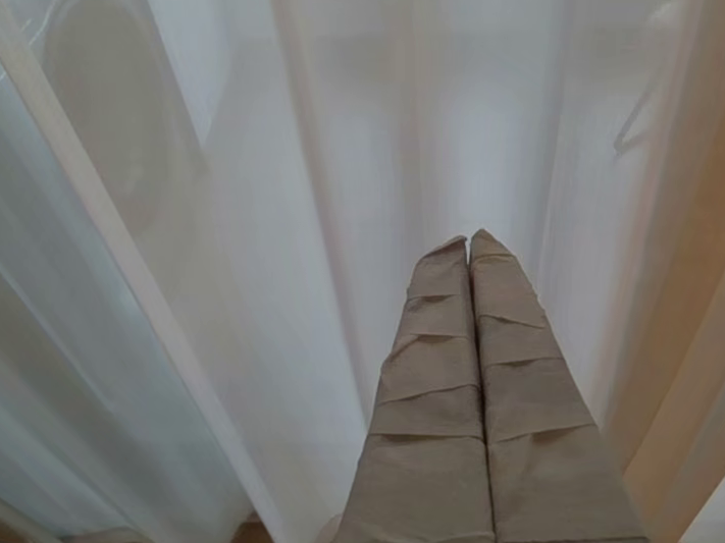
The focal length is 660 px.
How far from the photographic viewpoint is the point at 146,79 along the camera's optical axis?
0.537m

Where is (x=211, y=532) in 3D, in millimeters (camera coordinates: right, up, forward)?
(-256, -449, 1140)

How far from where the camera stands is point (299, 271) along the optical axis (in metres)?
0.672

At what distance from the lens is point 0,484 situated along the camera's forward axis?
101.0cm

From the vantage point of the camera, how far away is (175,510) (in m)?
1.078

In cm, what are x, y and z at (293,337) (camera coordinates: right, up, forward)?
(-7.5, -7.4, 74.4)

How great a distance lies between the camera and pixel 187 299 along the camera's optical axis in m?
0.706

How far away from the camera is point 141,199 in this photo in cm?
62.0

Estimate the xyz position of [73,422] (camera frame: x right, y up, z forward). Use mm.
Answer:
(-397, -210, 937)

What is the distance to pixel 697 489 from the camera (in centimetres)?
74.9

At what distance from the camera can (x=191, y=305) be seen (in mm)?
711

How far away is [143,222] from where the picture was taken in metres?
0.638
